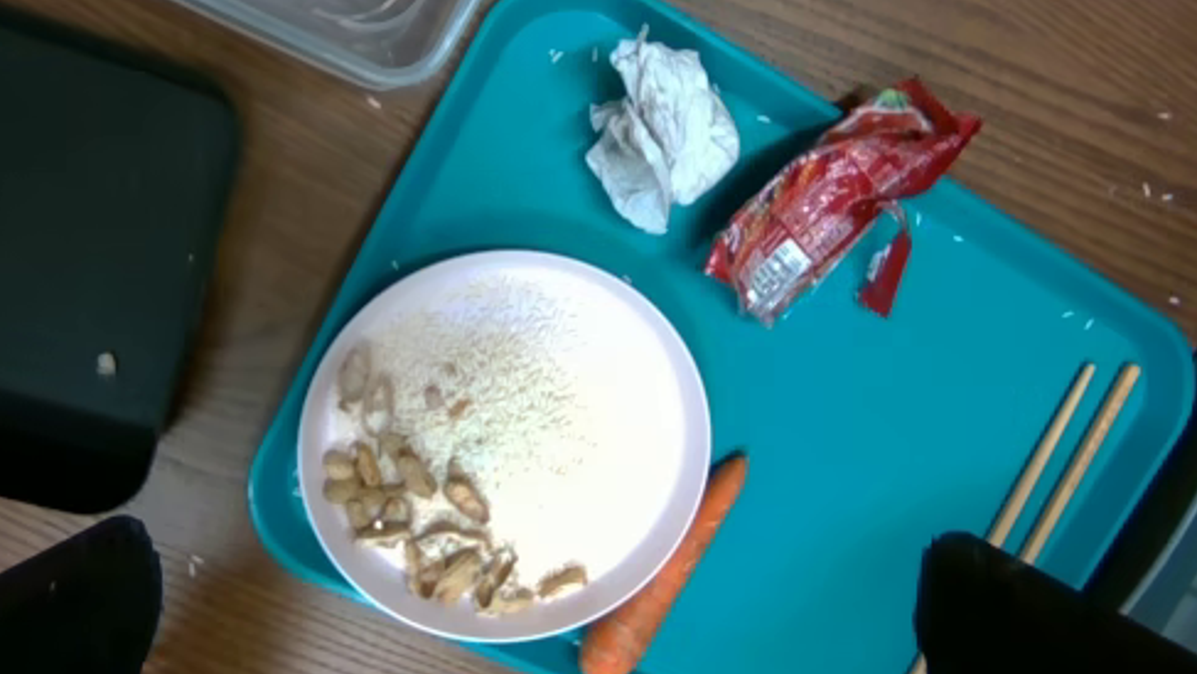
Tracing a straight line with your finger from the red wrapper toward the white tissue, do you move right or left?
left
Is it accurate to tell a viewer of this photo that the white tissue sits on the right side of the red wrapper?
no
